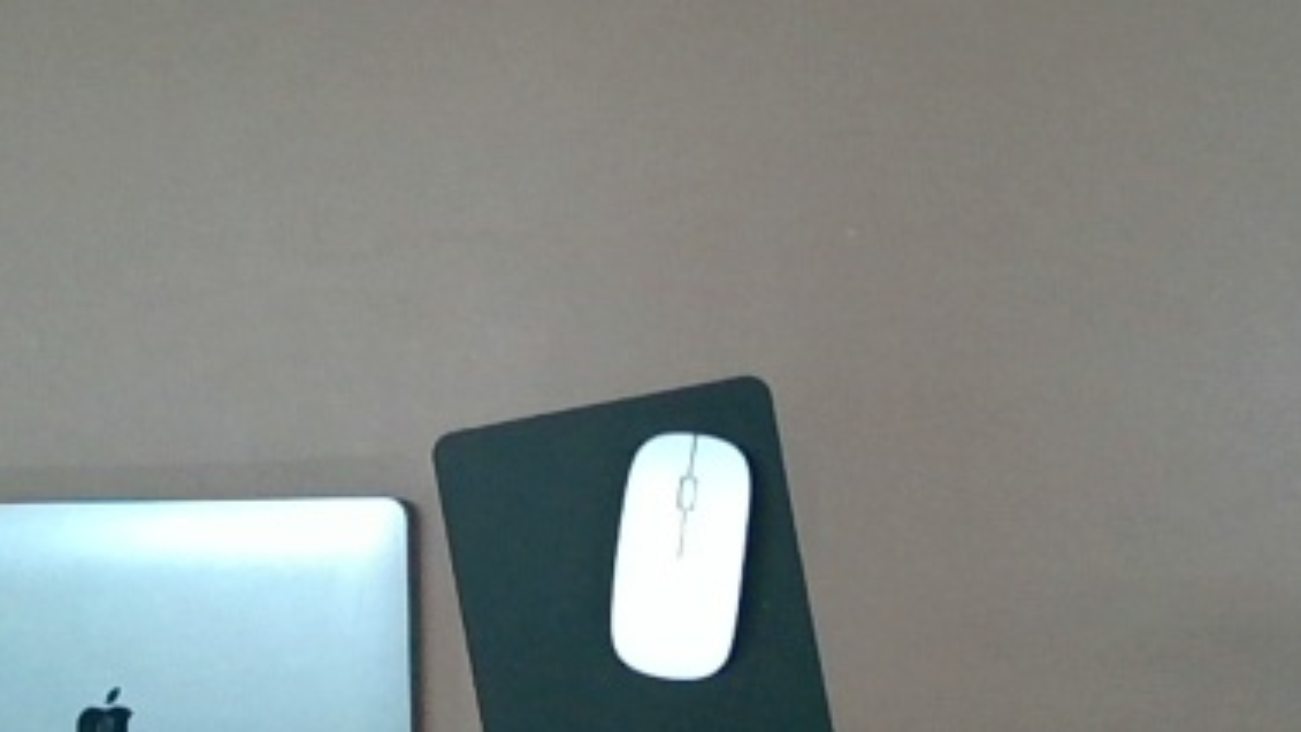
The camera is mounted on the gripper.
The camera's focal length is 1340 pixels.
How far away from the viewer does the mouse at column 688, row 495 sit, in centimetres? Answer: 61.5
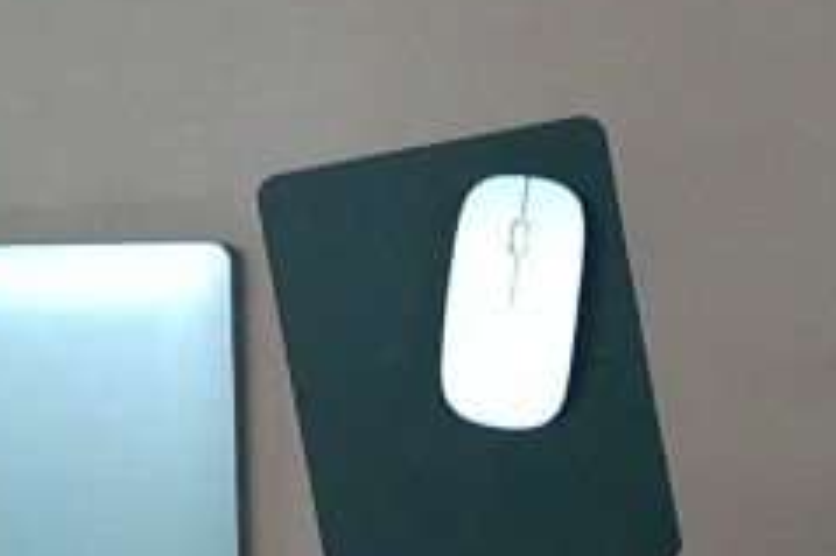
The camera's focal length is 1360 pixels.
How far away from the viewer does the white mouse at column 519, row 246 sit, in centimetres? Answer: 60.4
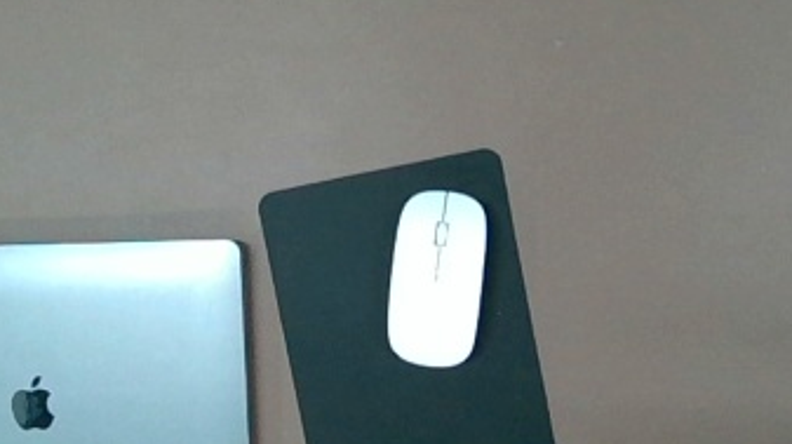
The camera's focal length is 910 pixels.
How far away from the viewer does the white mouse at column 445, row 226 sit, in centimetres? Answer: 58.1
